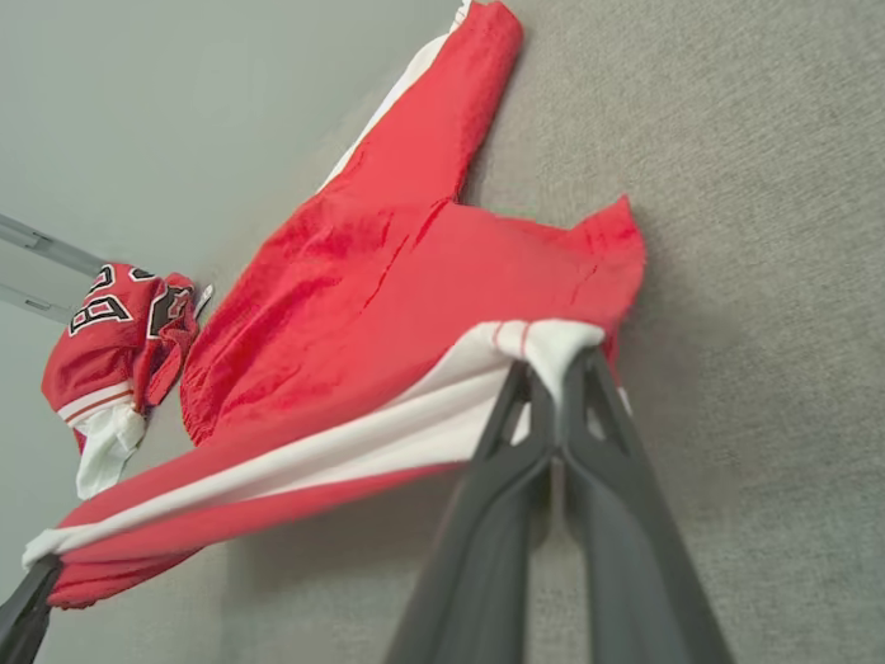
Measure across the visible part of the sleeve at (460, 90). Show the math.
Actual size ≈ 12.7 cm
Endpoints: (382, 199), (513, 18)
Size in pixels = √((513 − 382)² + (199 − 18)²) = 223 px
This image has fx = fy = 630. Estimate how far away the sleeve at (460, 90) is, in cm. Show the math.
Depth = focal length × actual size / size in pixels = 630 × 12.7 / 223 = 35.9 cm
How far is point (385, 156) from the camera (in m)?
0.36
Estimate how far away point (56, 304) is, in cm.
117.9
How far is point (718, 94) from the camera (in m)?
0.24
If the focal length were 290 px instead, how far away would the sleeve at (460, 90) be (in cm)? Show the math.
Depth = focal length × actual size / size in pixels = 290 × 12.7 / 223 = 16.5 cm
